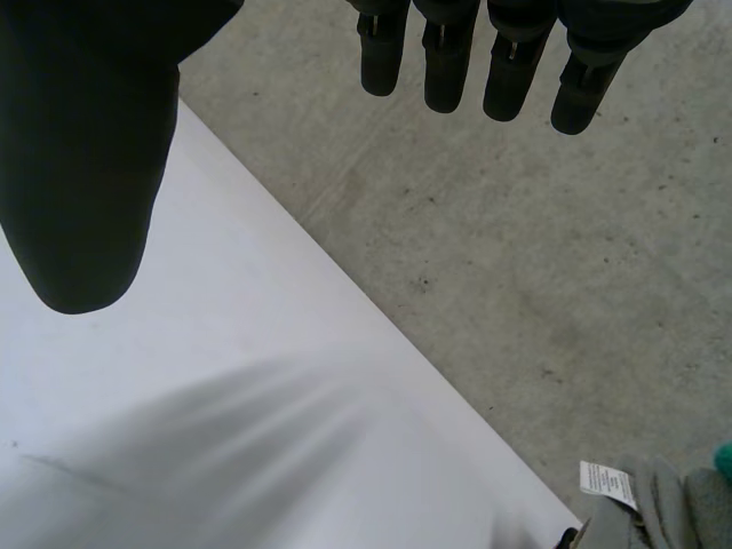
<question>Distance from camera: which is greater, the point at column 440, row 269 or the point at column 235, row 431?</question>
<answer>The point at column 440, row 269 is the farther one.</answer>
<question>Say the depth of the point at column 134, row 281.</question>
<answer>30.3 centimeters, roughly.</answer>
<question>How far into the scene is the point at column 689, row 84, counting from the camera?</question>
<answer>Around 53.9 centimeters.</answer>
<question>I'm trying to figure out if the point at column 229, row 524 or the point at column 271, row 291 is closer to the camera. Which?</question>
<answer>The point at column 229, row 524, by the look of it.</answer>
